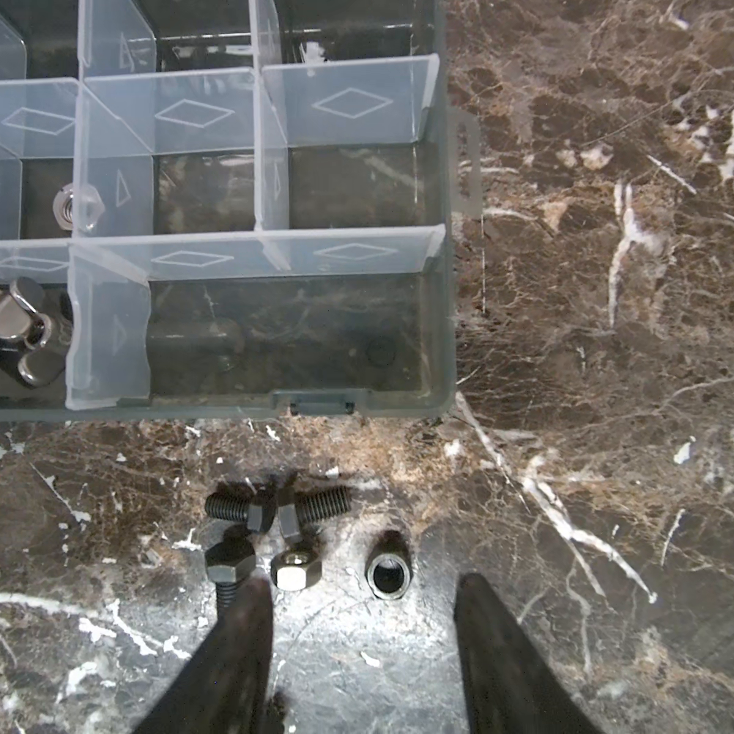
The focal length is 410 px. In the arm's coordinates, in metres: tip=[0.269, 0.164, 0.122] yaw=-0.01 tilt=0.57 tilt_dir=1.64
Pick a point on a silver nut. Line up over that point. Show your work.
Silver nut: pixel (294, 564)
Going straight down, the gripper lands at: (377, 497)
Offset right in the image ≈ -0.037 m
Offset up in the image ≈ -0.024 m
Image right, in the arm's axes = (cos(yaw), sin(yaw)) = (cos(-0.01), sin(-0.01)) = (1.000, -0.010)
Image up, in the arm's axes = (-sin(yaw), cos(yaw)) = (0.010, 1.000)
Move = offset right × image right + offset up × image up = -0.037 × (1.000, -0.010) + (-0.024) × (0.010, 1.000) = (-0.037, -0.024) m
Target = tip + move = (0.269, 0.164) + (-0.037, -0.024) = (0.232, 0.140) m
Distance to move = √((-0.037)² + (-0.024)²) = 0.044 m
Lined up already (within 0.02 m)? 0.044 ≥ 0.02, so no
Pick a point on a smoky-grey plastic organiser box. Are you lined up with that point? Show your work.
Smoky-grey plastic organiser box: pixel (241, 325)
Going straight down, the gripper lands at: (377, 497)
Offset right in the image ≈ -0.071 m
Offset up in the image ≈ 0.081 m
Image right, in the arm's axes = (cos(yaw), sin(yaw)) = (cos(-0.01), sin(-0.01)) = (1.000, -0.010)
Image up, in the arm's axes = (-sin(yaw), cos(yaw)) = (0.010, 1.000)
Move = offset right × image right + offset up × image up = -0.071 × (1.000, -0.010) + 0.081 × (0.010, 1.000) = (-0.070, 0.082) m
Target = tip + move = (0.269, 0.164) + (-0.070, 0.082) = (0.199, 0.246) m
Distance to move = √((-0.070)² + 0.082²) = 0.108 m
Lined up (within 0.02 m)? 0.108 ≥ 0.02, so no
